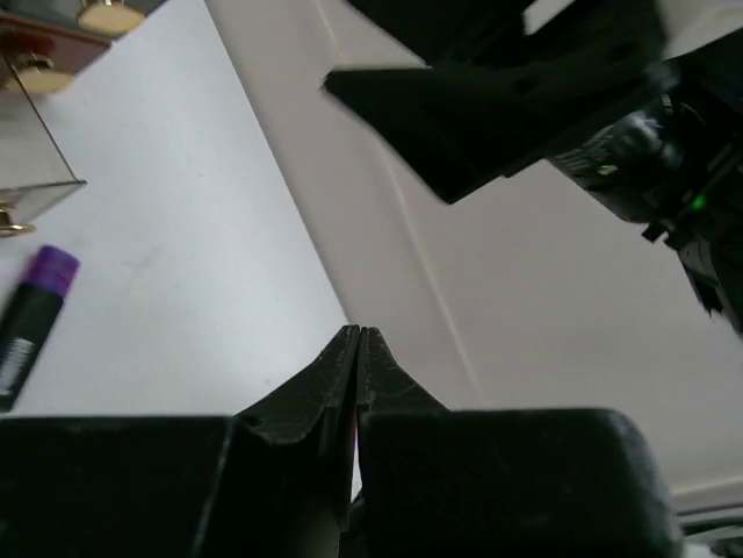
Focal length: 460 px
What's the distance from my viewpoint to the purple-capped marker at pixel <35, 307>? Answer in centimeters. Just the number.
26.7
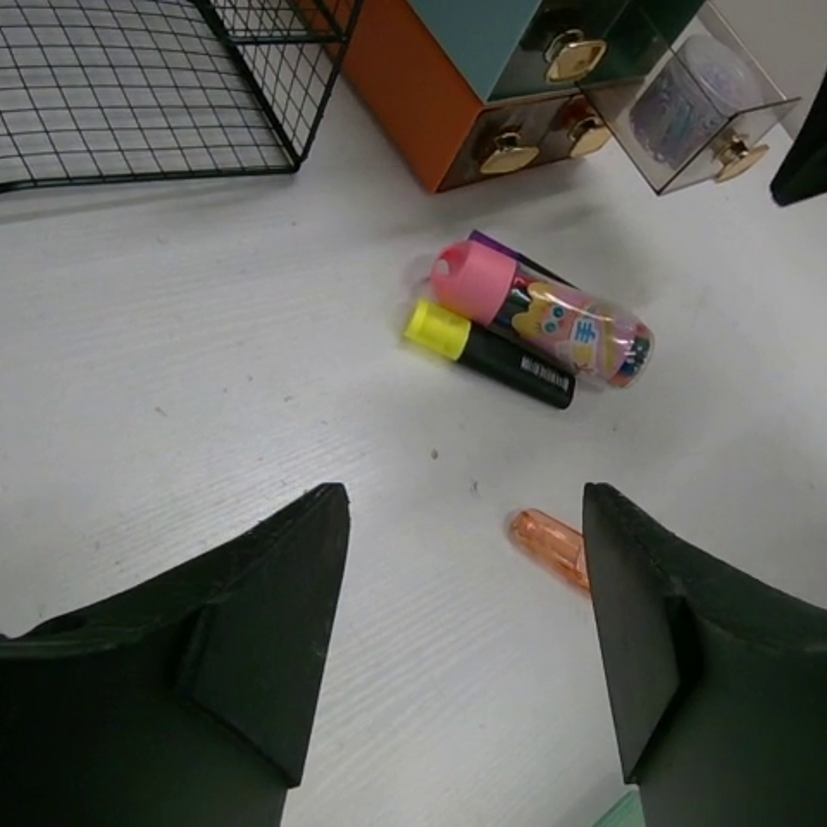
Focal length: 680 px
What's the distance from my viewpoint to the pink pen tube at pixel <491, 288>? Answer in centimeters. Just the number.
36.9
